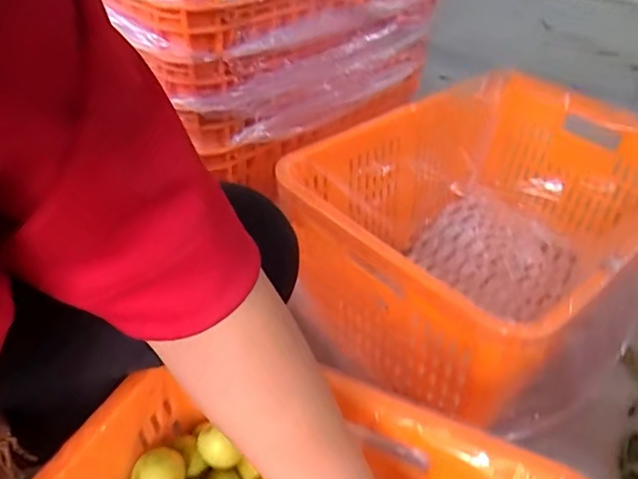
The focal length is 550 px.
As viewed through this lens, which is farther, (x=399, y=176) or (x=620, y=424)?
(x=399, y=176)

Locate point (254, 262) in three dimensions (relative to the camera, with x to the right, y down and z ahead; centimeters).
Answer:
(-3.5, 1.3, 30.1)

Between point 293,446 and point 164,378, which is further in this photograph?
point 164,378

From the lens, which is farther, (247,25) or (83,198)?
(247,25)

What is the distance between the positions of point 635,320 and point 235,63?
660 millimetres

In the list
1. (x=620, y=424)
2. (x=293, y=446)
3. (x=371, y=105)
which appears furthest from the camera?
(x=371, y=105)

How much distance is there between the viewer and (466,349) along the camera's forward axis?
533mm

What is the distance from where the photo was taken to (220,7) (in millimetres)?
587

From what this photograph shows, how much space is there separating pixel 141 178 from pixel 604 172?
84.3 cm

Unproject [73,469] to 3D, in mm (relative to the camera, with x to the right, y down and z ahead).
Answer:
(-171, 161, 390)

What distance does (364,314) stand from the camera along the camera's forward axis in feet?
2.185

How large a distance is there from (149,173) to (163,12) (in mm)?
402

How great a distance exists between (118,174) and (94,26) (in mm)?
62

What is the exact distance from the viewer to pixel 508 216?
0.922 m

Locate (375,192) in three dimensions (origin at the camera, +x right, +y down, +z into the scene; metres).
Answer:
(0.085, -0.070, 0.814)

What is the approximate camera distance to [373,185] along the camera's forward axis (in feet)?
2.635

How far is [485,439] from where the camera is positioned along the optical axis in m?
0.390

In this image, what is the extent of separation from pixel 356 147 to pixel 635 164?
453mm

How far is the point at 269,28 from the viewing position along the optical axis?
2.092 feet

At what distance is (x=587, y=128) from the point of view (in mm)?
812

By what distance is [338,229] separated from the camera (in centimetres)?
59.2

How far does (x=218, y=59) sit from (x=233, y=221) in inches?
15.24

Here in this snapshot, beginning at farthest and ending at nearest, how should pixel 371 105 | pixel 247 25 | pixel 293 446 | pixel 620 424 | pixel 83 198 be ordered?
pixel 371 105 → pixel 620 424 → pixel 247 25 → pixel 293 446 → pixel 83 198
